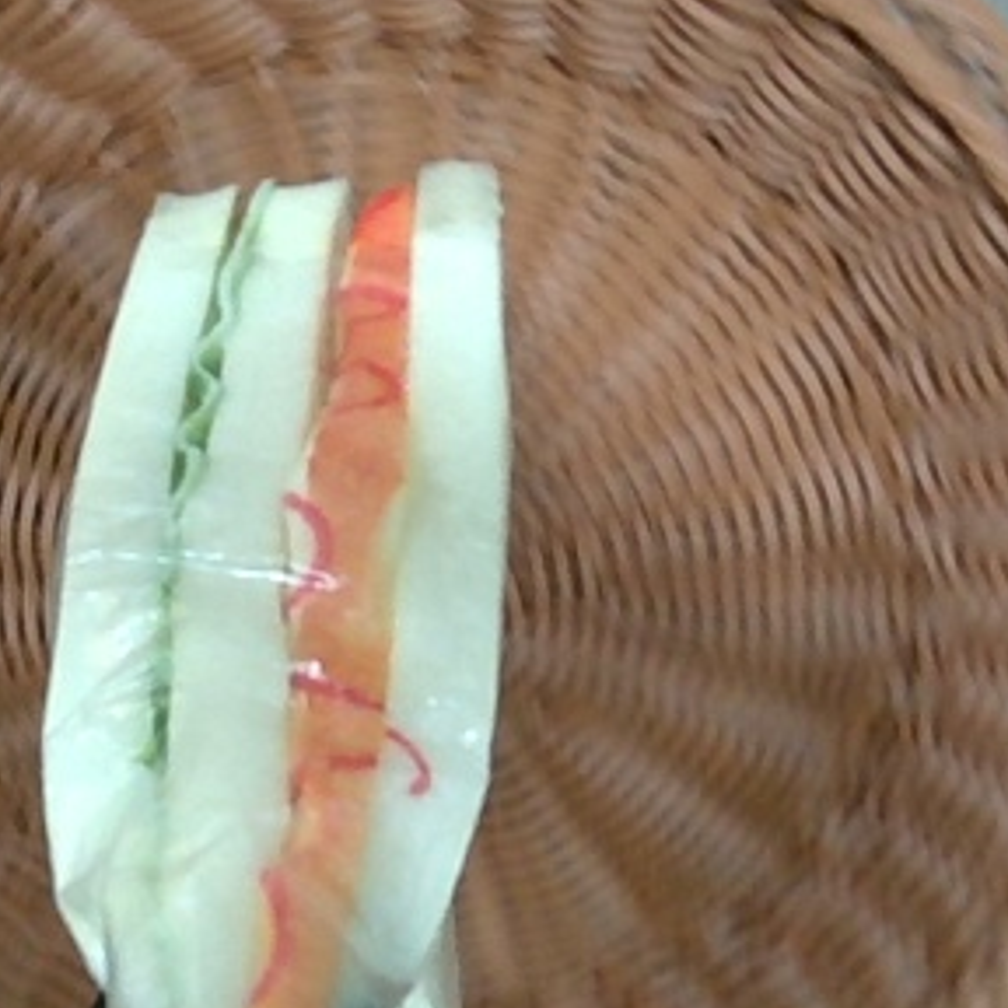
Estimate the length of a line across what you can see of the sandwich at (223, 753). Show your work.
Physical size ≈ 4.5 cm
Edge pixels: (42, 741), (489, 773)
Apparent size = √((489 − 42)² + (773 − 741)²) = 448 px
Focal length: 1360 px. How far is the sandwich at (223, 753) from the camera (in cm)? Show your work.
Depth = focal length × physical size / apparent size = 1360 × 4.5 / 448 = 13.7 cm
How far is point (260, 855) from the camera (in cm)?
12.6
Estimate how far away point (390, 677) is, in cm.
13.6
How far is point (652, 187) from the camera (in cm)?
27.1
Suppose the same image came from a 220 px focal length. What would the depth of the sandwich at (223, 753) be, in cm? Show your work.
Depth = focal length × physical size / apparent size = 220 × 4.5 / 448 = 2.2 cm
